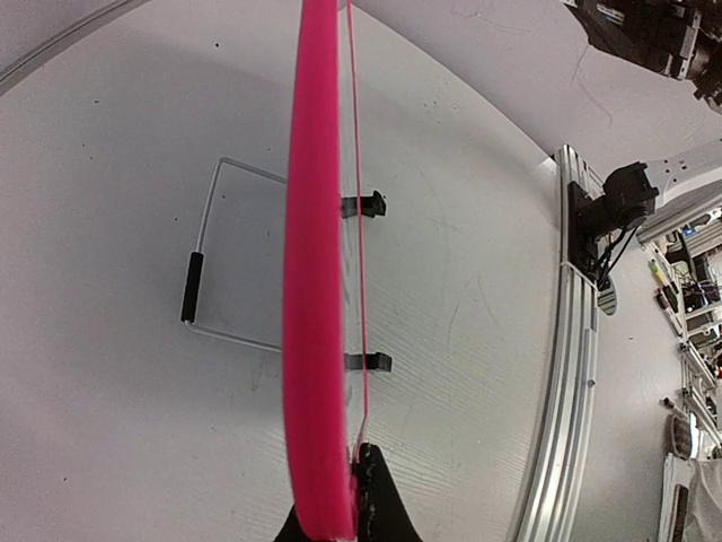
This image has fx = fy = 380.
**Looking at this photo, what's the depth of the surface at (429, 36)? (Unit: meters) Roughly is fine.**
Looks like 0.59 meters.

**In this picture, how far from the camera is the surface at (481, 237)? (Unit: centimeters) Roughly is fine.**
Approximately 46 centimeters.

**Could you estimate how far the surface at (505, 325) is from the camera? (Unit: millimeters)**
Somewhere near 424 millimeters.

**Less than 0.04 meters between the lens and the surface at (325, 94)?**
No.

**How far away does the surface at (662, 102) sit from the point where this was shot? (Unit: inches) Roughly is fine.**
Maybe 20 inches.

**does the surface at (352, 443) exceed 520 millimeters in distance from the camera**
No.

